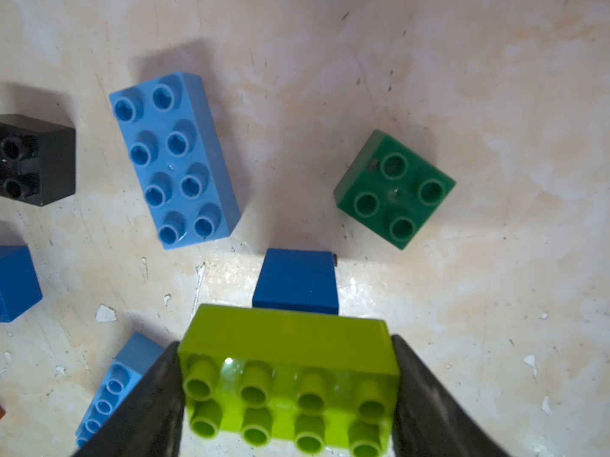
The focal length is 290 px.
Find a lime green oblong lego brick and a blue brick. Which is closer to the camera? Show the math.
Lime green oblong lego brick: at (288, 380), depth: about 8.2 cm
Blue brick: at (296, 282), depth: about 11.8 cm
Comparison: 8.2 < 11.8
Answer: lime green oblong lego brick
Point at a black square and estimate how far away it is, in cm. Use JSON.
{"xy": [22, 157], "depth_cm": 11.9}
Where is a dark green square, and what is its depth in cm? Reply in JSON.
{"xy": [393, 189], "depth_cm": 10.8}
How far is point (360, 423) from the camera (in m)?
0.083
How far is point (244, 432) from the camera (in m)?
0.084
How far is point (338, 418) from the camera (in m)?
0.083
